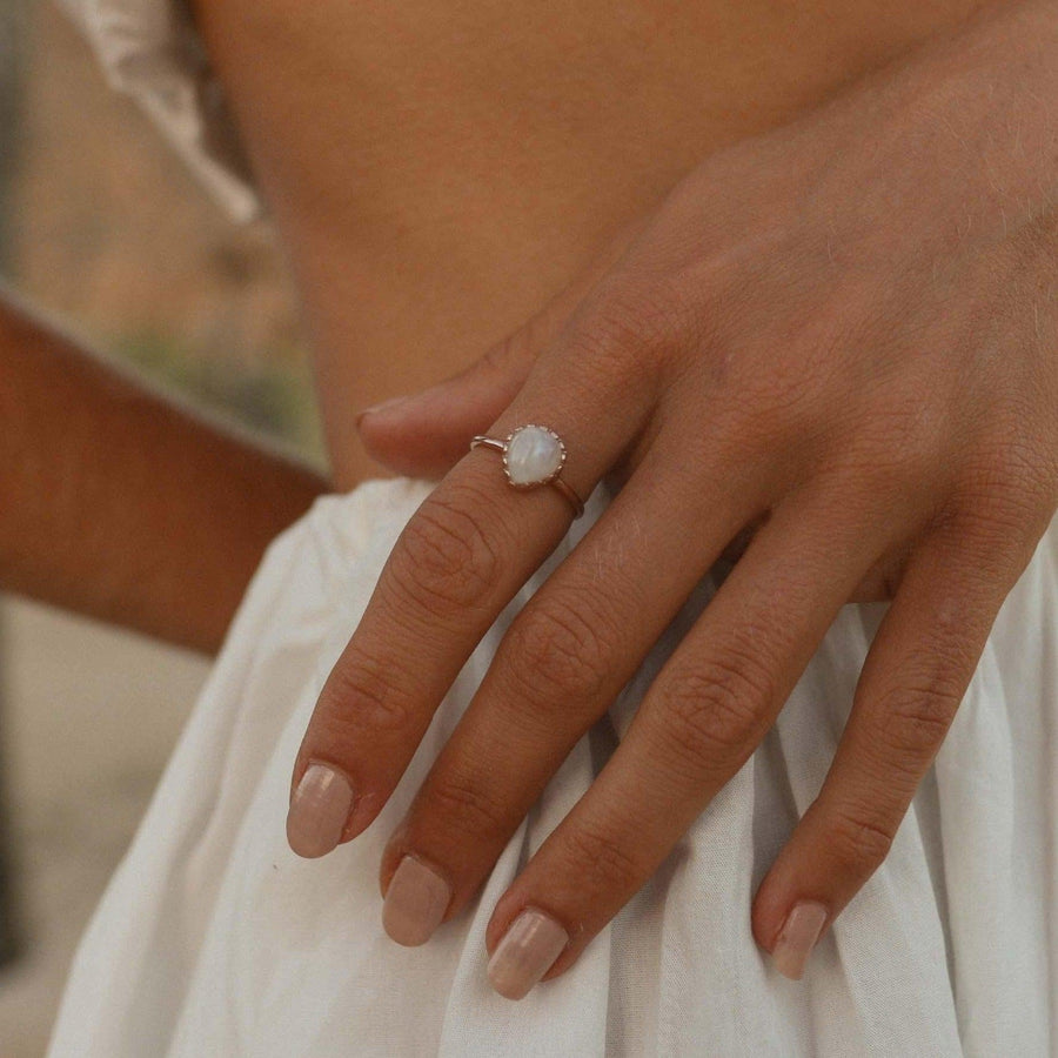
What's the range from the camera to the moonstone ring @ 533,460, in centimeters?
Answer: ~28.0 cm.
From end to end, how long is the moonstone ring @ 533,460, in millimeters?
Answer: ~19 mm.
